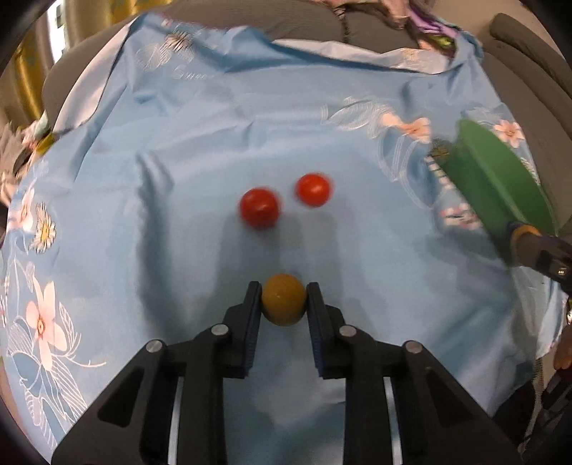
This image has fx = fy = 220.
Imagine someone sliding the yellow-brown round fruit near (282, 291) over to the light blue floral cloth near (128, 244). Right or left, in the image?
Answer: left
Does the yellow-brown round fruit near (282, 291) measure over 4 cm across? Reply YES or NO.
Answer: NO.
